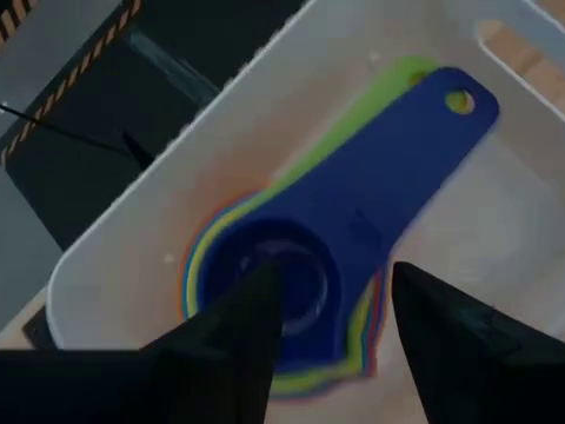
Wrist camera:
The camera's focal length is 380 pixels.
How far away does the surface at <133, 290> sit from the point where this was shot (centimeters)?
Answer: Approximately 15.6 cm.
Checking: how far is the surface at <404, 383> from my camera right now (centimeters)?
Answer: Approximately 18.5 cm.
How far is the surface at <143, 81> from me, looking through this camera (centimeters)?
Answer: Approximately 130.2 cm.
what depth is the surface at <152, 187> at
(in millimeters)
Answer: Approximately 143 mm.
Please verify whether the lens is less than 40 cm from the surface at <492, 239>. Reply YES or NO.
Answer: YES.
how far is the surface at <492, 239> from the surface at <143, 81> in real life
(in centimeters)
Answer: Approximately 133.3 cm.
